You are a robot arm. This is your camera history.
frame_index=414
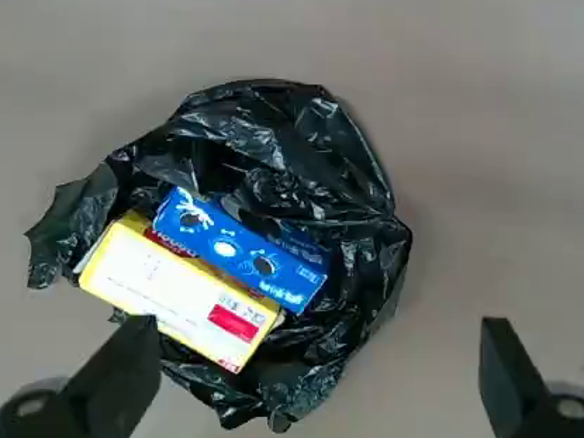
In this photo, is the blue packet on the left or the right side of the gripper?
left

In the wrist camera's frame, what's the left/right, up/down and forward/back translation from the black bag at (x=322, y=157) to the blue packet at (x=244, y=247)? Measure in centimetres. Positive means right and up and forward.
(-8.1, -9.1, +5.0)

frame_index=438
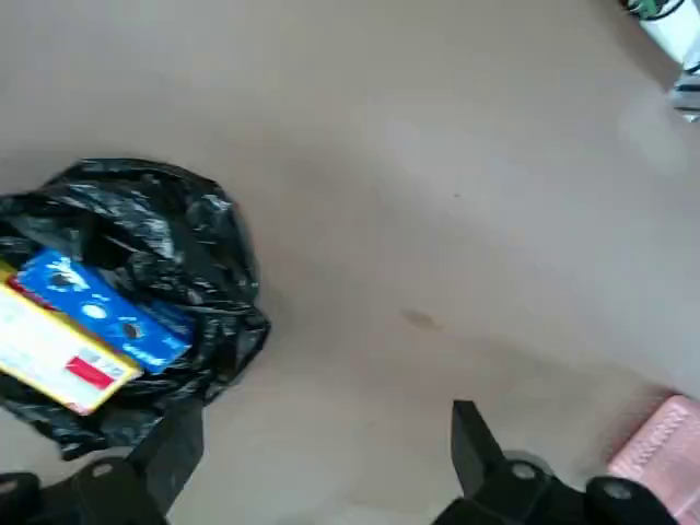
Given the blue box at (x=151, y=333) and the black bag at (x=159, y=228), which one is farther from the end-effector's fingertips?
blue box

